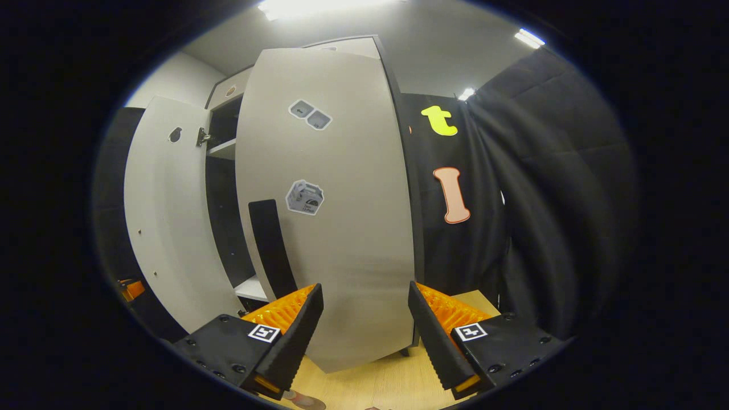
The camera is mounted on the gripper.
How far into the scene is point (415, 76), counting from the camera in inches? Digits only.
42.8

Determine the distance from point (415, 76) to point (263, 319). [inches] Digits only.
68.8

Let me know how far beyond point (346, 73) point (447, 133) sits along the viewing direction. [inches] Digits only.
26.4

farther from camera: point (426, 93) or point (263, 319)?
point (426, 93)

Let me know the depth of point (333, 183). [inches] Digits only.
11.1

